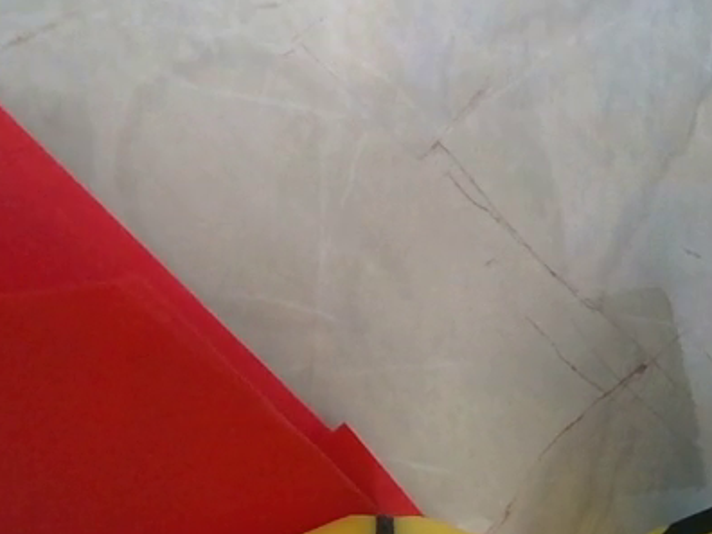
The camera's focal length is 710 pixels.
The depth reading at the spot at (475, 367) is 10 cm.
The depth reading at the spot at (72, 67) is 7 cm.
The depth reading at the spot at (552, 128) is 11 cm.
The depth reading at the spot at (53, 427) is 7 cm.
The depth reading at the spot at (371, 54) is 9 cm.
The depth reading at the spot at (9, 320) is 7 cm.
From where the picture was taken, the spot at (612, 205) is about 12 cm away.
